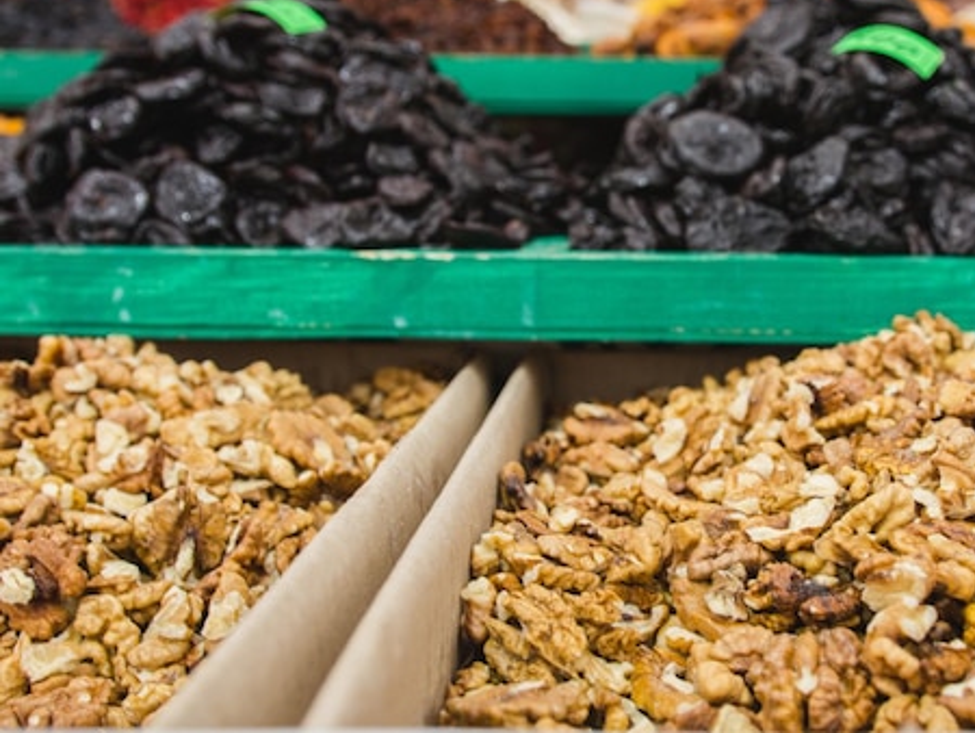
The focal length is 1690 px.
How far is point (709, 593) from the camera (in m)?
0.560
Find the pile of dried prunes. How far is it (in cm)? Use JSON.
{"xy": [869, 155], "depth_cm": 73.0}
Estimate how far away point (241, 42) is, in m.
0.763
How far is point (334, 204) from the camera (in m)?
0.731
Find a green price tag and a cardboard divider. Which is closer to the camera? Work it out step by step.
Green price tag: pixel (895, 46), depth ≈ 74.8 cm
Cardboard divider: pixel (330, 564), depth ≈ 52.2 cm
Comparison: 52.2 < 74.8
Closer to the camera: cardboard divider
